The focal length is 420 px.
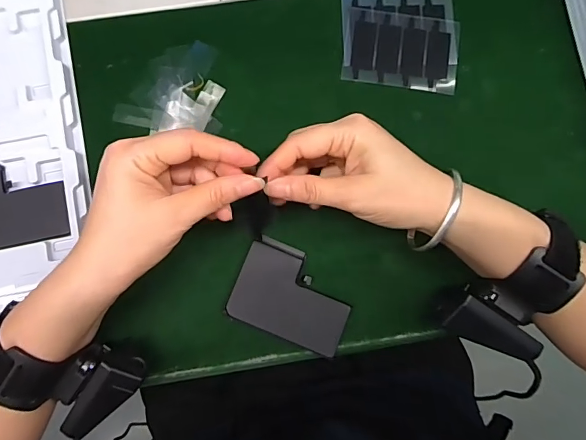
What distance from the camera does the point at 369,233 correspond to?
0.338 metres

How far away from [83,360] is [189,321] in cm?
7.6

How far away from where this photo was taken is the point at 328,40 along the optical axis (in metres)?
0.357

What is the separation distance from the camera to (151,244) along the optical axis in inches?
9.40

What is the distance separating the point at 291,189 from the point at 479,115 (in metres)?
0.184

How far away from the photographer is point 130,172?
229mm

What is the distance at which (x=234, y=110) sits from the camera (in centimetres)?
34.3

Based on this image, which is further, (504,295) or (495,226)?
(504,295)

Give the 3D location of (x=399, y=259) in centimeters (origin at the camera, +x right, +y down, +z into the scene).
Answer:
(8.3, 3.1, 33.5)

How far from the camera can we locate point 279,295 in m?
0.322

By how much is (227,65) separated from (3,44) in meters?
0.184

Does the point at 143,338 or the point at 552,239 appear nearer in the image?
the point at 552,239

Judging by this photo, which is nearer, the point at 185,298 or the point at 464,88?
the point at 185,298

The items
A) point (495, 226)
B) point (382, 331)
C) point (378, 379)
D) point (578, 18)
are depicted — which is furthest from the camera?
point (378, 379)

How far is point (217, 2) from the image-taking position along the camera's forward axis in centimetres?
35.5

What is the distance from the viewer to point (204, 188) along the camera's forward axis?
24.6 centimetres

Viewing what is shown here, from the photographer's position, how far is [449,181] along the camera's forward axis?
0.267m

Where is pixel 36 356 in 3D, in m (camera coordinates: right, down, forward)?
(-0.151, 0.081, 0.241)

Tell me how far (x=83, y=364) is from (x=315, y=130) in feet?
0.695

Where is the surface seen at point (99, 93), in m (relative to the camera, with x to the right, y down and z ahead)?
(-0.160, -0.104, 0.340)

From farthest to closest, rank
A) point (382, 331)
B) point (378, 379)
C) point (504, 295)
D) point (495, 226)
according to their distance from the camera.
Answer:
point (378, 379), point (382, 331), point (504, 295), point (495, 226)

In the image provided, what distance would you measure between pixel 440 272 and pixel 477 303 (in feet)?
0.131

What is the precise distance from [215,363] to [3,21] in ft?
1.070
